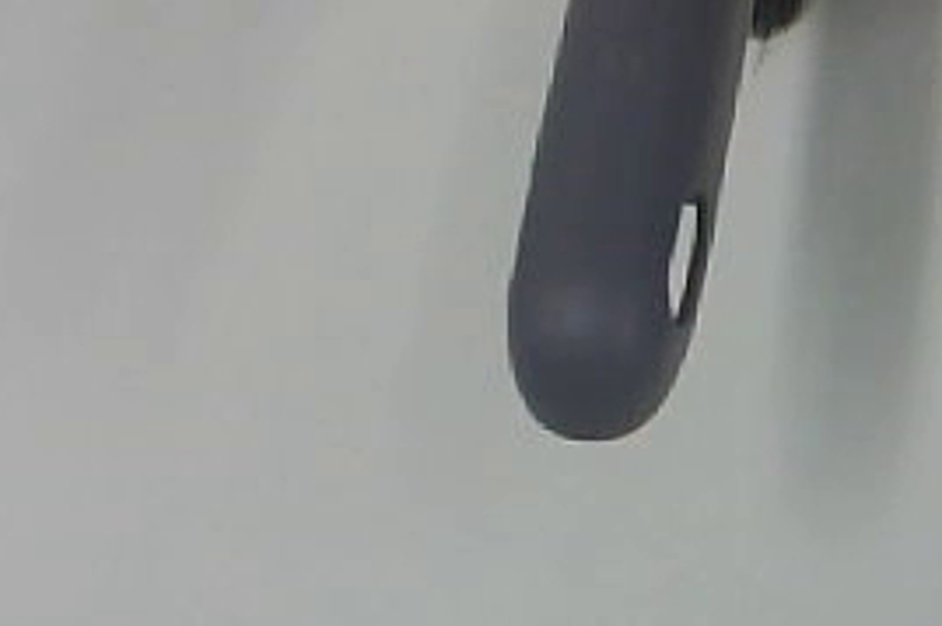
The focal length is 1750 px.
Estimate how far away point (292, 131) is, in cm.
41.7
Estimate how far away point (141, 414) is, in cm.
40.3
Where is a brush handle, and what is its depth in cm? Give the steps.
Location: (632, 145)
Opposite edges: (563, 38), (742, 75)
Apparent size = sqrt((742 - 563)**2 + (75 - 38)**2) = 183 px
Physical size ~ 2.9 cm
Distance = focal length * physical size / apparent size = 1750 * 2.9 / 183 = 27.7 cm
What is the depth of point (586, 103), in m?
0.268
